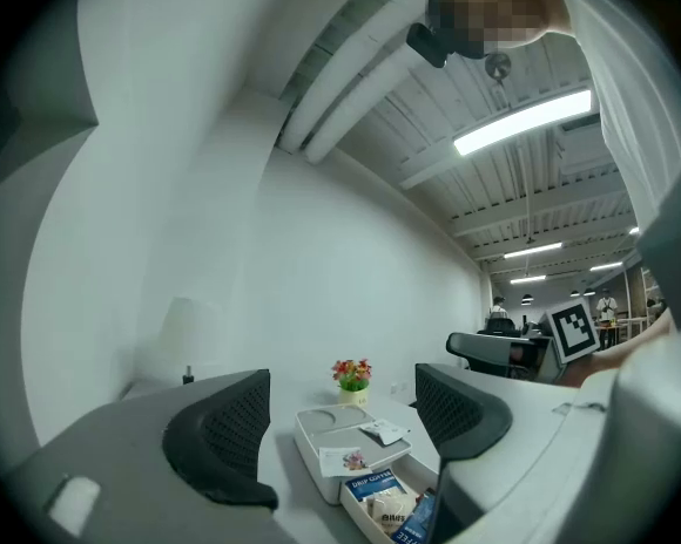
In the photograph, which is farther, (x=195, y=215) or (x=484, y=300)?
(x=484, y=300)

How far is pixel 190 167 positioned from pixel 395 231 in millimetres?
1846

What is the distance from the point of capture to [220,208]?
753 millimetres

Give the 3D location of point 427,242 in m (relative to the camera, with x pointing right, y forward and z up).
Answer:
(1.242, 2.360, 0.430)

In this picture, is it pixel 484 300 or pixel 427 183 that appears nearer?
pixel 427 183

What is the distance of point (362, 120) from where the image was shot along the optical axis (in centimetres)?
144.2

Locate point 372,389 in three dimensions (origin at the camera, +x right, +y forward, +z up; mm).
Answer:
(294, 1414, -1072)

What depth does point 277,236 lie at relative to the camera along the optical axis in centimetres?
113.0

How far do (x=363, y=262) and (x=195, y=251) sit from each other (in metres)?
1.231

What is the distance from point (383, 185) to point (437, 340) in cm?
215.6

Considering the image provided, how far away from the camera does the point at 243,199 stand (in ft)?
2.726

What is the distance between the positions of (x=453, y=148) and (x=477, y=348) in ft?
6.670

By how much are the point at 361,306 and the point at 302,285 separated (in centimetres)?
55.2

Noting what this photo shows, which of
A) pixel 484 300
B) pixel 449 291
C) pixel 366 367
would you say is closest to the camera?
pixel 366 367

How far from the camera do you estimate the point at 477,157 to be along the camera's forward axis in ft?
5.186

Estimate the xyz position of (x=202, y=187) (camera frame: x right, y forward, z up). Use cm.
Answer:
(-68.4, 70.4, 42.8)

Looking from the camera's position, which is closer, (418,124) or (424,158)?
(418,124)

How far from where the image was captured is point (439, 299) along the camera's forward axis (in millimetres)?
2367

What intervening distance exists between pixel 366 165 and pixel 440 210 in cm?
176.4

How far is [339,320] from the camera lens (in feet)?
4.325

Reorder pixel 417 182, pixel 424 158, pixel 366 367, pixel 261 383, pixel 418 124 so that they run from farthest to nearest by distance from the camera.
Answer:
1. pixel 417 182
2. pixel 424 158
3. pixel 418 124
4. pixel 366 367
5. pixel 261 383

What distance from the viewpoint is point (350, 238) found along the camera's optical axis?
4.922ft

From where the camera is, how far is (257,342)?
3.121 ft
